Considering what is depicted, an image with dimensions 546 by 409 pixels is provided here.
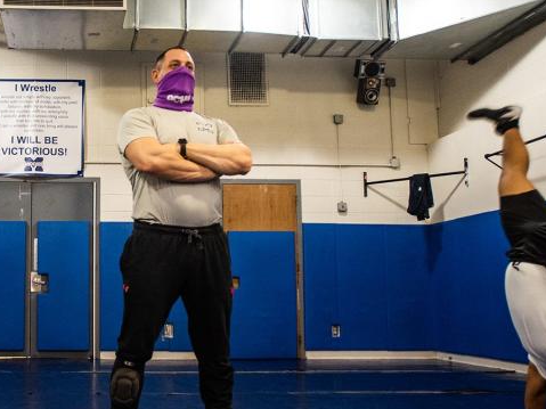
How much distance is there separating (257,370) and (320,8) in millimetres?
4217

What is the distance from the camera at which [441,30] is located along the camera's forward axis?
279 inches

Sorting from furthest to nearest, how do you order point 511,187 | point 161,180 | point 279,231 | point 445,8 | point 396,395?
point 279,231 → point 445,8 → point 396,395 → point 511,187 → point 161,180

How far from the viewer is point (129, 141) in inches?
94.9

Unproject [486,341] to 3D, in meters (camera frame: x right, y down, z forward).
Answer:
(2.42, 1.58, 7.20)

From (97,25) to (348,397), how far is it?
4.83 metres

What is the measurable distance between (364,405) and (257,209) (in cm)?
440

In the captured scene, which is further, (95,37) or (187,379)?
(95,37)

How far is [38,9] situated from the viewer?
624cm

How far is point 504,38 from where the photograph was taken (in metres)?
7.54

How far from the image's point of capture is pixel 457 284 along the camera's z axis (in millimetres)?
7825

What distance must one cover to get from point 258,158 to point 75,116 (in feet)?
8.35

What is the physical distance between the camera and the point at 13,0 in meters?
6.17

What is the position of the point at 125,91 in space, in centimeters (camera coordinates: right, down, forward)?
(-202, -154, 810)

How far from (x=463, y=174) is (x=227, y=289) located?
5.96 metres

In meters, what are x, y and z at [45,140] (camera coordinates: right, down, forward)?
(-3.05, -0.86, 7.80)

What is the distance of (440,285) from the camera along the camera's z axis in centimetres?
824

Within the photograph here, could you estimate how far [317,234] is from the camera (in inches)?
329

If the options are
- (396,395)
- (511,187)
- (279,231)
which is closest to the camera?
(511,187)

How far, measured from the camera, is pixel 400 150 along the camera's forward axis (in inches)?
347

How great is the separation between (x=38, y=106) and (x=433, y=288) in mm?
5878

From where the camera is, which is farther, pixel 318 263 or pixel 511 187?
pixel 318 263
